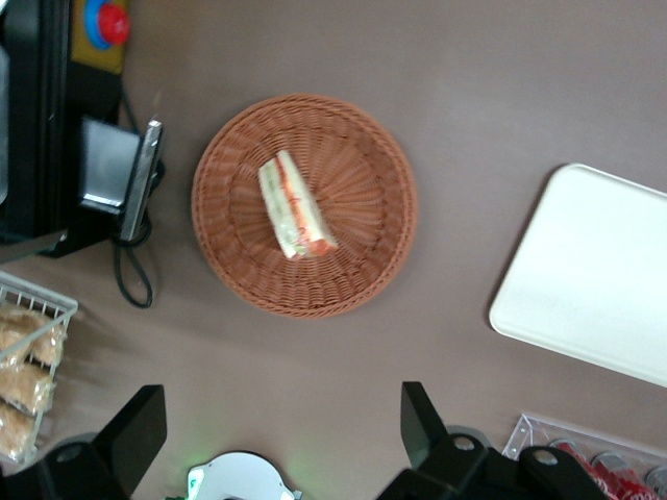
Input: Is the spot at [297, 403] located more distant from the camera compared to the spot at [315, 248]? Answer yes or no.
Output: Yes
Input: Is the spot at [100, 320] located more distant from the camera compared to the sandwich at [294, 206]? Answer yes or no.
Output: Yes
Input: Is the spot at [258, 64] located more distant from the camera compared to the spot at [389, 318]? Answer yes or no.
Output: No
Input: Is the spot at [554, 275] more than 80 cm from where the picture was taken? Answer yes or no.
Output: No
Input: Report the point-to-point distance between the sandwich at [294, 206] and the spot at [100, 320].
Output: 39.9 cm
